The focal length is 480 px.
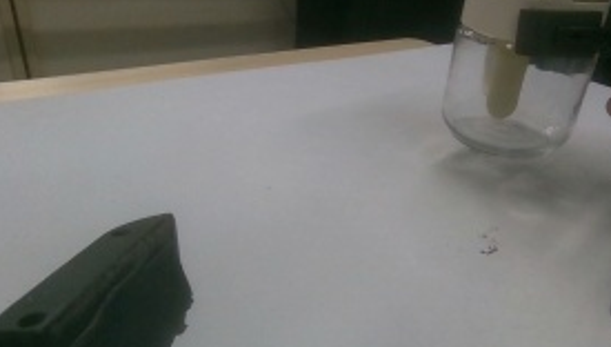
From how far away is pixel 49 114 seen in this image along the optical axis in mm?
352

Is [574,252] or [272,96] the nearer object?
[574,252]

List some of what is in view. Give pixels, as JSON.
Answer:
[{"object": "glass dispenser jar", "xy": [516, 103]}]

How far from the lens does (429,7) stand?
3.716ft

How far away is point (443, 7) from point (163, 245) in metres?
1.14

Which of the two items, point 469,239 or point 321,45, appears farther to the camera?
point 321,45

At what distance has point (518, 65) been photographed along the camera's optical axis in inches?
10.45

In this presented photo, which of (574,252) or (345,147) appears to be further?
(345,147)

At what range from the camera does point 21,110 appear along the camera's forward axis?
0.35 m

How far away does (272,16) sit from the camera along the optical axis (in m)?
1.81

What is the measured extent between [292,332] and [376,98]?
0.941 ft

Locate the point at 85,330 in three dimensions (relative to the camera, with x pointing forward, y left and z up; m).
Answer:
(0.065, 0.029, -0.021)

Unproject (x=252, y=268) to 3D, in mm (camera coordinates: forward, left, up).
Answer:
(231, 25, -45)

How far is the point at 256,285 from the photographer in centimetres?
22.1

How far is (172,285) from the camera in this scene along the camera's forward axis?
88 millimetres

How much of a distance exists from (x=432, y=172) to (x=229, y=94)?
0.606 feet

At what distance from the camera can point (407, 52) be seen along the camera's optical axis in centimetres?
59.0

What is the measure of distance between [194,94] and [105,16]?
1.22m
